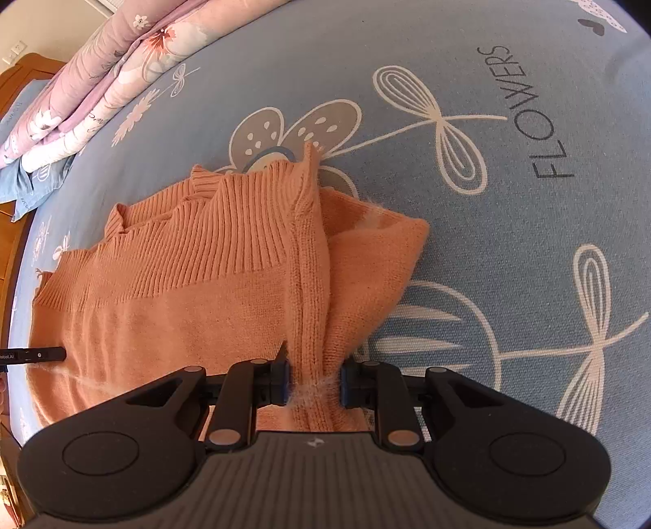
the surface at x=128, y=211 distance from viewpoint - 11.3in
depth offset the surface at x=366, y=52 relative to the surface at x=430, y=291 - 2.8in
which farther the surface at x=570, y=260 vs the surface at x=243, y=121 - the surface at x=243, y=121
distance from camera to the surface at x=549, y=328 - 4.4in
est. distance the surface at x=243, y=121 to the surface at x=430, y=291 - 9.3in
